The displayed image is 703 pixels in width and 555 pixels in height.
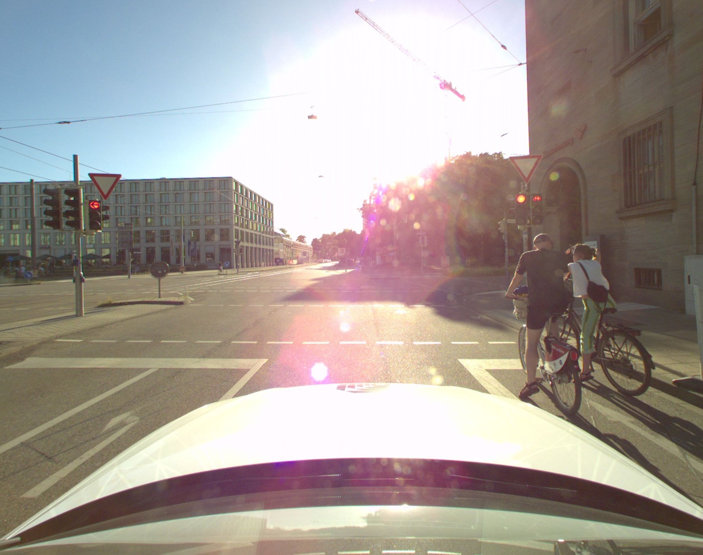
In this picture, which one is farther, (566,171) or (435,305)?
(566,171)

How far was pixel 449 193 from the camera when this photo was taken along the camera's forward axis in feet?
132

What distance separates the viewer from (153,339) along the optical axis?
6812 millimetres

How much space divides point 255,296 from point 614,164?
13.5m

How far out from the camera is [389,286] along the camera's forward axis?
1904 cm

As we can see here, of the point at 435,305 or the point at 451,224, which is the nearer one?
the point at 435,305

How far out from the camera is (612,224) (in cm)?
957

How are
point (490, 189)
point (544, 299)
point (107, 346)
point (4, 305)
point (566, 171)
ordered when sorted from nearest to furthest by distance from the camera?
point (544, 299), point (107, 346), point (566, 171), point (4, 305), point (490, 189)

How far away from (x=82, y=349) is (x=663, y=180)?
514 inches

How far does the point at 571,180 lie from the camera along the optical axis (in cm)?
1323

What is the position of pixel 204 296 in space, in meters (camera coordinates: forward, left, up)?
(14.56, 6.36, -0.79)

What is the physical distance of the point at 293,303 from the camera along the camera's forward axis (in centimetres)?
1213

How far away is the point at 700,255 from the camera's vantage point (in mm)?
6751

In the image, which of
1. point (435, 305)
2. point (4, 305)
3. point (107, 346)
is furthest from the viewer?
point (4, 305)

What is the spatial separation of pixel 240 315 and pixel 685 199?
1141 centimetres

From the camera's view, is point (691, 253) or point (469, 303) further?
point (469, 303)

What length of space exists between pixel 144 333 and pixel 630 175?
42.5 ft

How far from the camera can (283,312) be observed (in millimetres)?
9947

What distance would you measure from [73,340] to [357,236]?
72.6m

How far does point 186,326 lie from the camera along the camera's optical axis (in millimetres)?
7936

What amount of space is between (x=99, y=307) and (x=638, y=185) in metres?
17.1

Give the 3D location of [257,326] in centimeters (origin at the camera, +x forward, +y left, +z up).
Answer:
(786, 221, -113)

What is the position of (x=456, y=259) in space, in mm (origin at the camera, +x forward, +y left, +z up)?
(71412, -22978, 3921)
